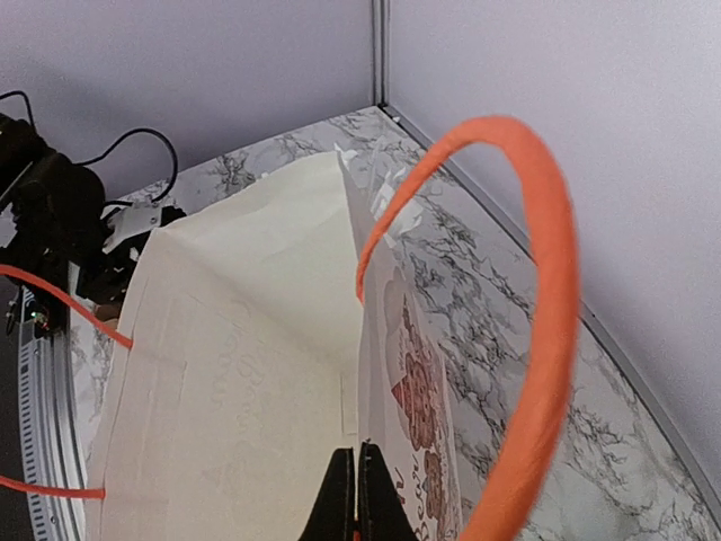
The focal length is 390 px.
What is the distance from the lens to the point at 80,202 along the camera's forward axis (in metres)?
0.28

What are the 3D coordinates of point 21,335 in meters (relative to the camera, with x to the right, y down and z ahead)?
(-0.577, 0.117, 0.504)

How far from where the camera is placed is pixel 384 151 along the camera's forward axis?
0.72 meters

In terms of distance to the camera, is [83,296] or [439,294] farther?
[439,294]

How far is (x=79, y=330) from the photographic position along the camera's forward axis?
0.51 meters

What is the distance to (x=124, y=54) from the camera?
53.6cm

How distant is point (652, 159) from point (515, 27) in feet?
0.84

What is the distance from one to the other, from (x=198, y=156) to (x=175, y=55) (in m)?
0.23

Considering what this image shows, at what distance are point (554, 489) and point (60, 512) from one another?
0.62m

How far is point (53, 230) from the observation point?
0.920 ft

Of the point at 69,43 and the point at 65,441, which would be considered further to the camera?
the point at 69,43

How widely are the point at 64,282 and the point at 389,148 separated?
65.5cm

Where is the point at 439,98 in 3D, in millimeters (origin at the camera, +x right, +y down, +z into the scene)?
(165, -316, 667)

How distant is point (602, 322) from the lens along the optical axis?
0.49m

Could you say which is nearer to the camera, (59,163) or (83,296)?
(59,163)

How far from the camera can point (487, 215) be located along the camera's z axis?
0.61 meters

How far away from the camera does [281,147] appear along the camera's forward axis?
0.75 meters

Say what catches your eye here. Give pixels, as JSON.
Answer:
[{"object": "orange handle", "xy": [541, 338]}]
